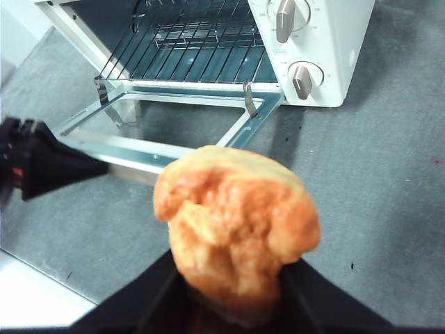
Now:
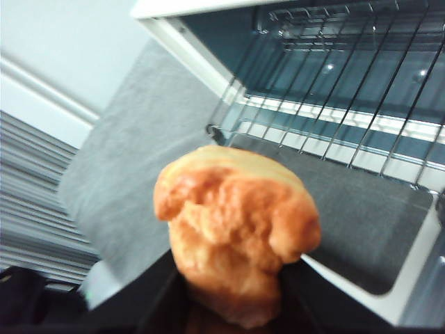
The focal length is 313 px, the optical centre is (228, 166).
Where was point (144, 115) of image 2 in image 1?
[30, 111]
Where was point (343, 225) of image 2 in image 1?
hidden
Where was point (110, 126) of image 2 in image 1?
out of view
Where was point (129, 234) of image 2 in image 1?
[19, 211]
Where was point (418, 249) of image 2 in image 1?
hidden
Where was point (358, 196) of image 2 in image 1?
[211, 138]
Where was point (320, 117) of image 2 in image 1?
[184, 90]
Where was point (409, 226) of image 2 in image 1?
hidden
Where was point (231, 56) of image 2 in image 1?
[115, 44]
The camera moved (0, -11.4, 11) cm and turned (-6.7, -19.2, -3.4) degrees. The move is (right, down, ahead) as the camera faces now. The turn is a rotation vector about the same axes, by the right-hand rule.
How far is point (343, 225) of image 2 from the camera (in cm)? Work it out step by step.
In image 1: hidden, so can't triangulate
Depth by eye ≈ 29.4 cm
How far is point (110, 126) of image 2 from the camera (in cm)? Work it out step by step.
In image 1: out of view, so can't triangulate
Depth by eye ≈ 72.2 cm
